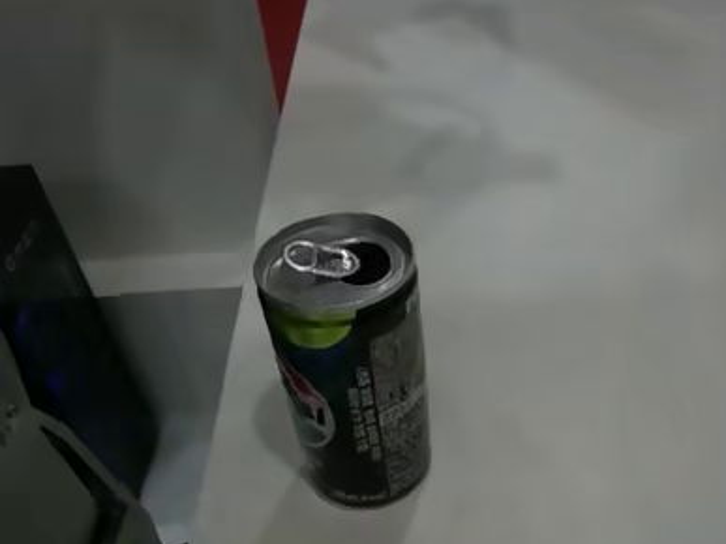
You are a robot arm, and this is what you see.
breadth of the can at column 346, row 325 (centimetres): 4.8
